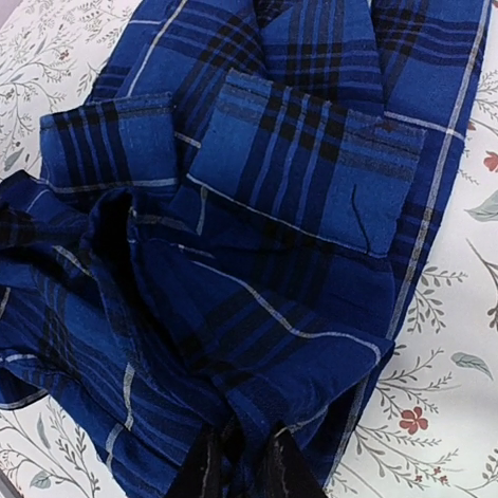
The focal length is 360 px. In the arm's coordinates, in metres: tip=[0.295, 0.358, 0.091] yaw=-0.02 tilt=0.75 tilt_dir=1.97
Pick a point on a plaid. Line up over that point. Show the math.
Plaid: at (141, 305)
Going straight down, the gripper lands at: (242, 434)
Gap right in the picture: about -0.041 m
Gap up in the picture: about 0.040 m
Picture right, in the arm's axes = (cos(yaw), sin(yaw)) = (cos(-0.02), sin(-0.02)) = (1.000, -0.020)
Picture up, in the arm's axes = (-sin(yaw), cos(yaw)) = (0.020, 1.000)
Move = gap right * picture right + gap up * picture up = -0.041 * (1.000, -0.020) + 0.040 * (0.020, 1.000) = (-0.040, 0.041) m
Goal = tip + move = (0.295, 0.358) + (-0.040, 0.041) = (0.255, 0.399) m
Length of the move = sqrt((-0.040)^2 + 0.041^2) = 0.057 m
Lined up before the move (within 0.02 m)? 0.057 >= 0.02, so no
